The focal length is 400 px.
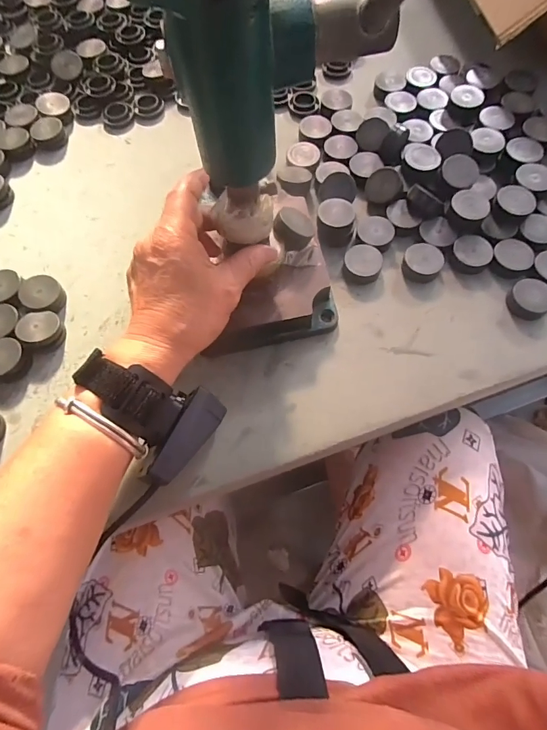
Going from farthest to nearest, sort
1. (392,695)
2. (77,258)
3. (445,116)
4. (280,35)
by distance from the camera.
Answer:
1. (445,116)
2. (77,258)
3. (392,695)
4. (280,35)

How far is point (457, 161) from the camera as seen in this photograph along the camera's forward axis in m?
0.37

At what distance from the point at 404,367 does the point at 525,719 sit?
8.51 inches

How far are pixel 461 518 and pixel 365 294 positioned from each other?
198 millimetres

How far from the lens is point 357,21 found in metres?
0.20

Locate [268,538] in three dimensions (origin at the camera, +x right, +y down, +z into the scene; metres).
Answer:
(-0.011, 0.389, 0.902)

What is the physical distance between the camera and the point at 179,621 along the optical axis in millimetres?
345

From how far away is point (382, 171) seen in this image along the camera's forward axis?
1.206 ft

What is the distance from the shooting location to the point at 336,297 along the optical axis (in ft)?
1.13

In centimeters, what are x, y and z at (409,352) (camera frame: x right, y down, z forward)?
(11.0, -1.0, 32.7)

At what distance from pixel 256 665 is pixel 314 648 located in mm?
42

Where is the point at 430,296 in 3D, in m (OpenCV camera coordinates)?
(0.135, -0.059, 0.346)

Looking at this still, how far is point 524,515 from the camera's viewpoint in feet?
2.04

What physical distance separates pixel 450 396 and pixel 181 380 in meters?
0.21

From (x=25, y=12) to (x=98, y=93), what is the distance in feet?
0.64

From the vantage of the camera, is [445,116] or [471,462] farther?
[445,116]

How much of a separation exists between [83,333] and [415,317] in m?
0.28

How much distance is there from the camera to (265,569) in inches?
35.01

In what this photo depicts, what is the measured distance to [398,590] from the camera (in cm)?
32.2

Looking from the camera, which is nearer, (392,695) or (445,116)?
(392,695)

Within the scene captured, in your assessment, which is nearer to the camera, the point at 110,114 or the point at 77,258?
the point at 77,258

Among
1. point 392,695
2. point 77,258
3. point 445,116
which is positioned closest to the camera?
point 392,695

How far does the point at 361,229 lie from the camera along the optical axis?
367 mm
